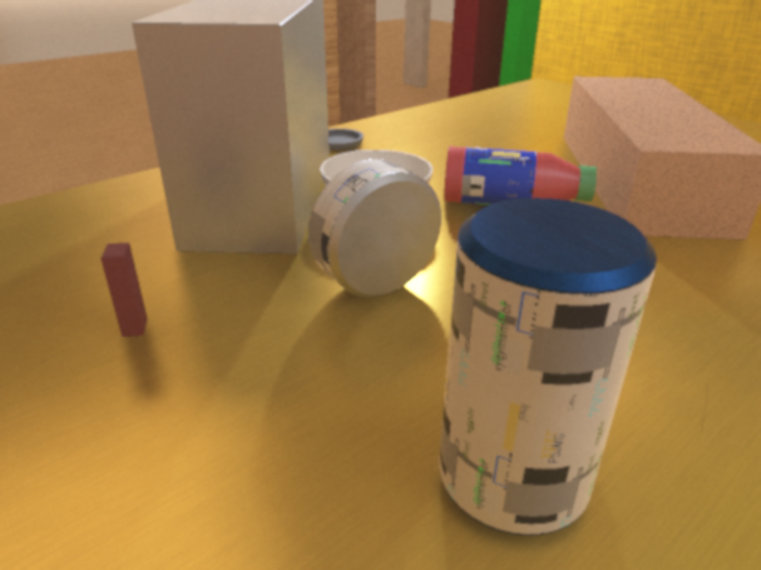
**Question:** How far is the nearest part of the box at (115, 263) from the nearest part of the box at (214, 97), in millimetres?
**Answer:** 90 mm.

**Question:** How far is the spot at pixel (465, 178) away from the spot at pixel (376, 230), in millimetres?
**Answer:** 165 mm.

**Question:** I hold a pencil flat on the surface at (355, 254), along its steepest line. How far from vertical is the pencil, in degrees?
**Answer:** 0°.

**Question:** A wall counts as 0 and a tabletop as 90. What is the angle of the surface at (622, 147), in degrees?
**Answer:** 0°.

